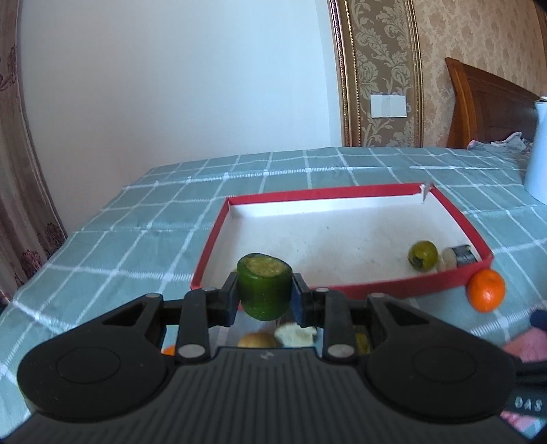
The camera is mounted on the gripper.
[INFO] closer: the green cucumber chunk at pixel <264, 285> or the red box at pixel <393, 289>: green cucumber chunk
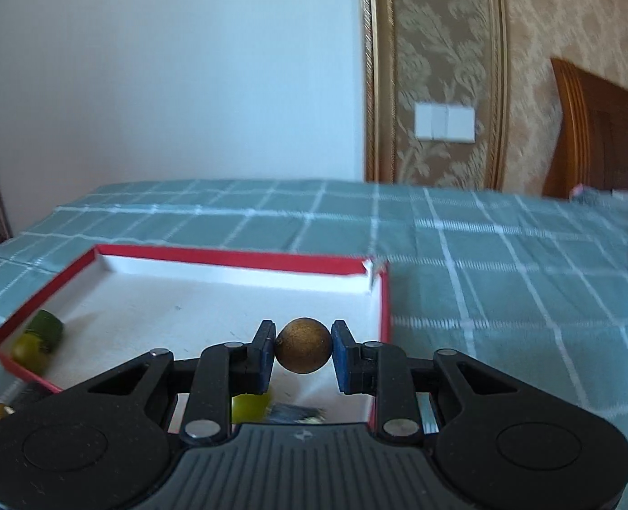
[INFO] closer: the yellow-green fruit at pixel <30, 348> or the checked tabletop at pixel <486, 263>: yellow-green fruit
